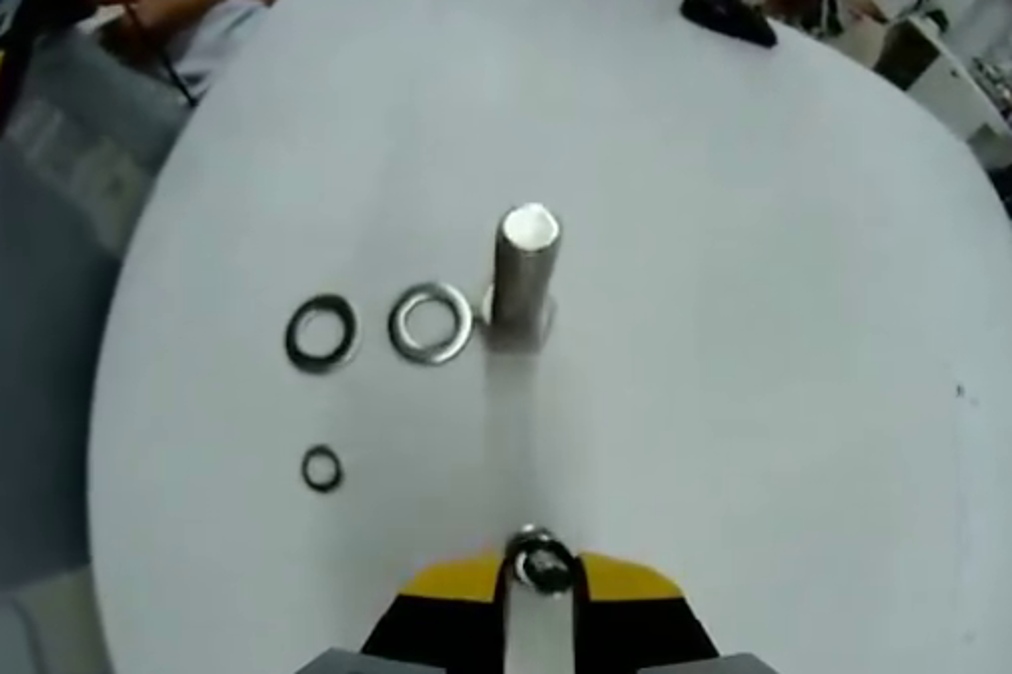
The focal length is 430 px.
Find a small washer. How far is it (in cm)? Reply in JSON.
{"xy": [419, 293], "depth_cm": 17.5}
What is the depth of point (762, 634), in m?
0.15
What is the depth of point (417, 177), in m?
0.19
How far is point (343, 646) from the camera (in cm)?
13.2
